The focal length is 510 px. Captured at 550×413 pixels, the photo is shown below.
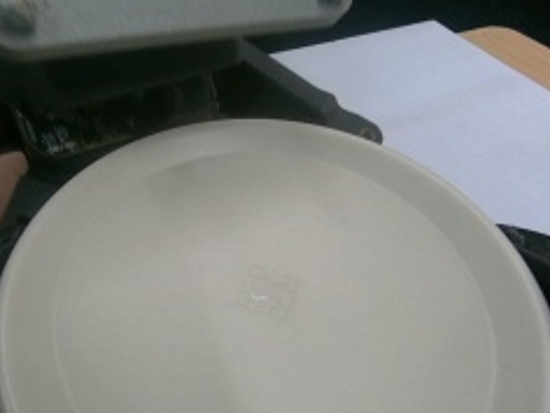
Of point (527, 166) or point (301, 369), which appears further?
point (527, 166)

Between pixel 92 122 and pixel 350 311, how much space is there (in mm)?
74

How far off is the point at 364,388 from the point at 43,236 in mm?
49

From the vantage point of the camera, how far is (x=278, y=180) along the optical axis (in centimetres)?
8.5

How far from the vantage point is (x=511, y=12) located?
3.267ft

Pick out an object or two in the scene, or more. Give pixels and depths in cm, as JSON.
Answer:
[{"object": "lid", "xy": [276, 325], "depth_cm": 6.9}]

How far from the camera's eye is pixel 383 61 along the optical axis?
514mm

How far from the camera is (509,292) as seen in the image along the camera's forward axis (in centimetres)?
7.6

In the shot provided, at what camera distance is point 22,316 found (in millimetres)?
63

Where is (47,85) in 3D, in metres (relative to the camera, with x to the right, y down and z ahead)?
(-0.044, -0.023, 0.093)

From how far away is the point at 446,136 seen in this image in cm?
42.6

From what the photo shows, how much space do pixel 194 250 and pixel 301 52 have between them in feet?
1.573

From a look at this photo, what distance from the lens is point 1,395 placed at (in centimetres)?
5.7

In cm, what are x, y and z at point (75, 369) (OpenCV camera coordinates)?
(-2.5, 2.1, 6.1)

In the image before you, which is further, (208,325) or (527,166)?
(527,166)

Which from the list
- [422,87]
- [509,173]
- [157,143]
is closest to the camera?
[157,143]

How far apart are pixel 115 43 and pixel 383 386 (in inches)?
2.39

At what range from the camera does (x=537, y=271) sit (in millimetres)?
81
